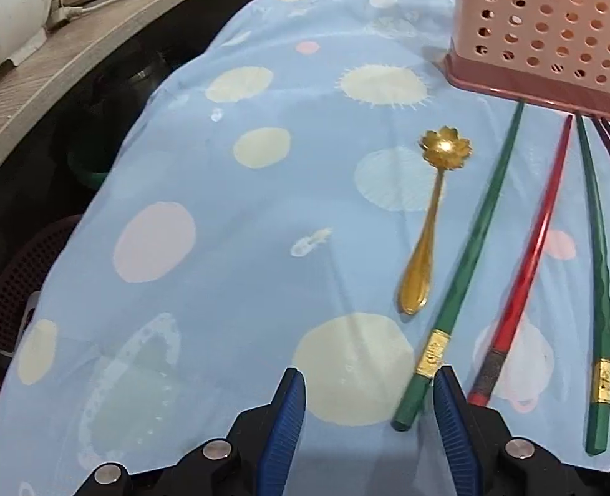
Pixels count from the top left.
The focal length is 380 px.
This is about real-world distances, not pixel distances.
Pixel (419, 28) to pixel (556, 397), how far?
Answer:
About 34.0 centimetres.
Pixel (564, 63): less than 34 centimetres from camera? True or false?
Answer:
true
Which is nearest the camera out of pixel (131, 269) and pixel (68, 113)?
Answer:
That's pixel (131, 269).
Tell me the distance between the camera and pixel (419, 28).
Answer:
Looks like 31.8 centimetres.
